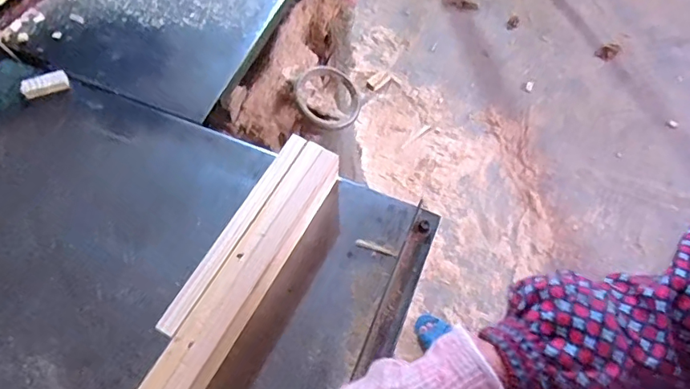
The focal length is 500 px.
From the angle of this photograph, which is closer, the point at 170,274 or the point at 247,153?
the point at 170,274

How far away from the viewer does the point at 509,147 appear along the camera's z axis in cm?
146.0

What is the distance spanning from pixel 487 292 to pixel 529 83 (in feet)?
2.254

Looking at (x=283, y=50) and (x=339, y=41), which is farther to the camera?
(x=339, y=41)

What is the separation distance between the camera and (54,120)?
59.3 centimetres

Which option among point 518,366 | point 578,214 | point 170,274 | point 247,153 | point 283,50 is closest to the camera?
point 518,366

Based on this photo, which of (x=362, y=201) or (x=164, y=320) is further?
(x=362, y=201)

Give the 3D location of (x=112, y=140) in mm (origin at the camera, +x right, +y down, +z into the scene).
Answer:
(-270, -63, 586)

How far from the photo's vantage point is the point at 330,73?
73.4 cm

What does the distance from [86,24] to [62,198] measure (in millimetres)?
258

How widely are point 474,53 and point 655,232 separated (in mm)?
742

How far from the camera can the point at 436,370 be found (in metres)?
0.306

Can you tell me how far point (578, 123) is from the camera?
1500 millimetres

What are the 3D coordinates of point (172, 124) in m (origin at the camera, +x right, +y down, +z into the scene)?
(-0.204, -0.083, 0.596)

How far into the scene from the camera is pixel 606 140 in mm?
1480

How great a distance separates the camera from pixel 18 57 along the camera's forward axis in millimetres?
630

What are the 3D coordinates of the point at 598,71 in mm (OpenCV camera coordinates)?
(796, -384, 1582)

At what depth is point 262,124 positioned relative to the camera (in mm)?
695

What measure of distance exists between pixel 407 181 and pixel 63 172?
99.9cm

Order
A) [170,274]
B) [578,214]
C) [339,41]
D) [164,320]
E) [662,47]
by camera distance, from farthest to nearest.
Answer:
1. [662,47]
2. [578,214]
3. [339,41]
4. [170,274]
5. [164,320]

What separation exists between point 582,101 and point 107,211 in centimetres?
141.9

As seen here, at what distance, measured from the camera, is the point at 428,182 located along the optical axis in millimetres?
1433

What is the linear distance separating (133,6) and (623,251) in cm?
127.9
